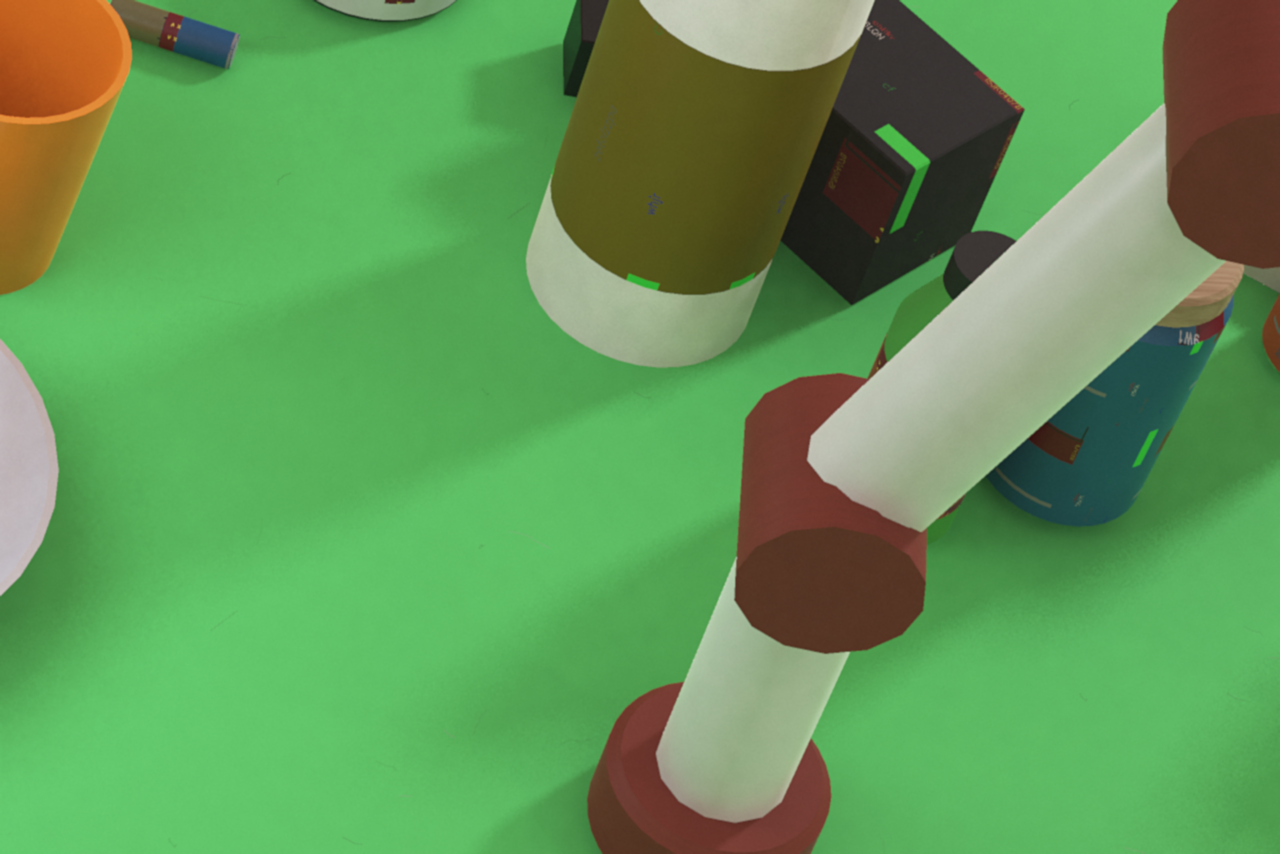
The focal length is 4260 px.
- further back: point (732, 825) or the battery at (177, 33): The battery at (177, 33)
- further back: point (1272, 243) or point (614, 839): Point (614, 839)
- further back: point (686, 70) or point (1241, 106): Point (686, 70)
